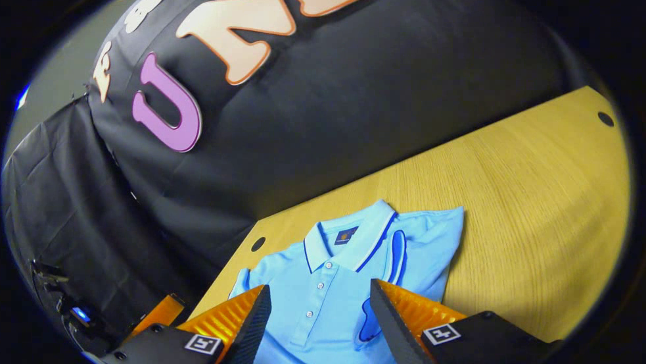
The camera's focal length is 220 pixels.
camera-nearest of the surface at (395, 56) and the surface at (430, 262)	surface at (430, 262)
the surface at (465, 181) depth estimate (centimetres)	24
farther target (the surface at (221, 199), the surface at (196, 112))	surface at (221, 199)
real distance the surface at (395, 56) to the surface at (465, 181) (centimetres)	24
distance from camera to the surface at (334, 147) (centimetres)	42
